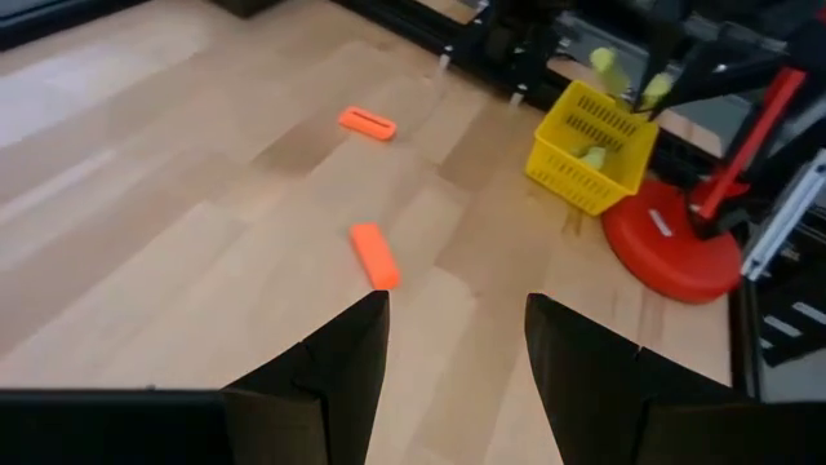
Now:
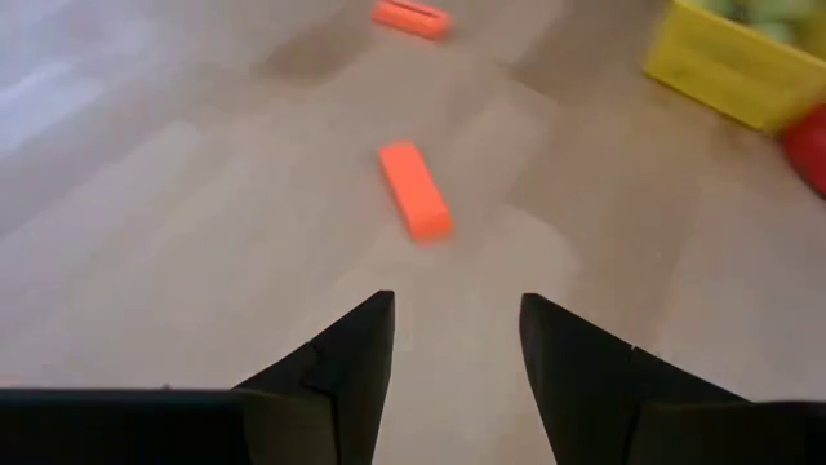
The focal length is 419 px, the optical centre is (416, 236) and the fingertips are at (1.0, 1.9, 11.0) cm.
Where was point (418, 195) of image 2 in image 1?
[379, 261]
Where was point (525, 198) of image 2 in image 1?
[448, 261]
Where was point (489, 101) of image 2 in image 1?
[423, 191]
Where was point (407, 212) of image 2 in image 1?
[371, 273]
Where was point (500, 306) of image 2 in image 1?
[429, 337]
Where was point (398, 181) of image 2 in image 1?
[365, 251]
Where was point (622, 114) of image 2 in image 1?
[510, 203]
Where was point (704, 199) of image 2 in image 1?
[556, 263]
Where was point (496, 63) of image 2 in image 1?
[427, 163]
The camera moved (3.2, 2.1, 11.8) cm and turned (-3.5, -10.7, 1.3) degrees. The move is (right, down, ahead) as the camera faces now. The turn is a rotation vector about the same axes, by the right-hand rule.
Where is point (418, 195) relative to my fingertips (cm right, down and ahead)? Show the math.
Match in image 1: (379, 261)
Lens distortion: small
Corrected for the turn = (379, 261) rotated by (3.5, 10.7, -1.3) degrees = (458, 235)
Parallax in x = 458 - 418 = 40 px
Pixels from centre = 458 - 416 = 42 px
Depth = (focal length * move right - pixels from centre * move ahead) / parallax = (419 * 3.2 - 42 * 11.8) / 40 = (1340.8 - 495.6) / 40 = 845.2 / 40 = 21.1 cm
Right of the camera = (x - centre x) * depth / focal length = (418 - 416) * 21.1 / 419 = 0.1 cm
Down from the camera = (y - centre y) * depth / focal length = (195 - 236) * 21.1 / 419 = -2.1 cm
From the fingertips = (right, down, depth) - fingertips = (0.1, -2.1, 21.1) - (1.0, 1.9, 11.0) = (-0.9, -4.0, 10.1) cm
Would the fingertips close on that exact spot? no
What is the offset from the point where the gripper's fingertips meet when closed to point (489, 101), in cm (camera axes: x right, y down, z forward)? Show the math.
Match in image 1: (423, 191)
Lens distortion: small
Corrected for the turn = (423, 191) rotated by (3.5, 10.7, -1.3) degrees = (502, 163)
Parallax in y = 163 - 101 = 62 px
Pixels from centre = 163 - 236 = -73 px
Depth = (focal length * move down - pixels from centre * move ahead) / parallax = (419 * 2.1 - (-73) * 11.8) / 62 = (879.9 - (-861.4)) / 62 = 1741.3 / 62 = 28.1 cm
Right of the camera = (x - centre x) * depth / focal length = (489 - 416) * 28.1 / 419 = 4.9 cm
Down from the camera = (y - centre y) * depth / focal length = (101 - 236) * 28.1 / 419 = -9.1 cm
From the fingertips = (right, down, depth) - fingertips = (4.9, -9.1, 28.1) - (1.0, 1.9, 11.0) = (3.9, -11.0, 17.1) cm
Would the fingertips close on that exact spot? no
